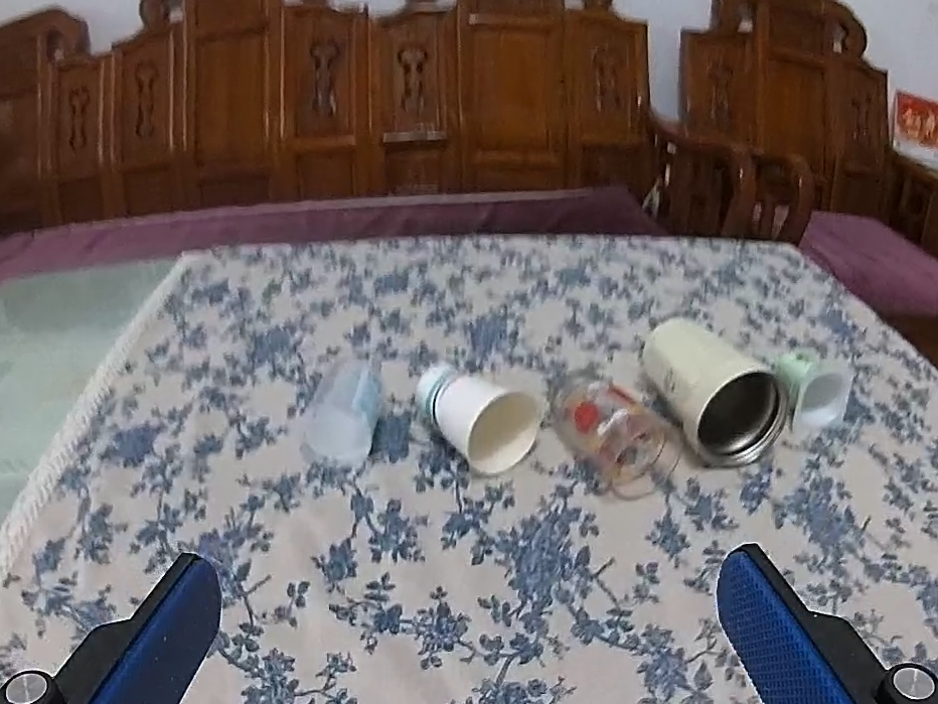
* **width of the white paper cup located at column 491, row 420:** 5.6 centimeters
